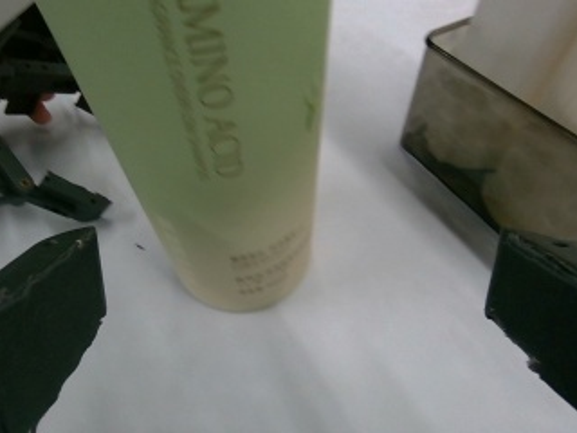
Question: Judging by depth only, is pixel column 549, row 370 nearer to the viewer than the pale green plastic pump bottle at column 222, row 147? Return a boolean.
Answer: true

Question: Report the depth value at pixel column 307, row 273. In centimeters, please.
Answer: 22.0cm

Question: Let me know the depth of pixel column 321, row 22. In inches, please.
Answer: 4.1in

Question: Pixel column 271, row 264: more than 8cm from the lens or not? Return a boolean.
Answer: true

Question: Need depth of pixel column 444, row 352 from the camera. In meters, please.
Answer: 0.195m

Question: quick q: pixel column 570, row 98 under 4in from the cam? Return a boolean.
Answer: false

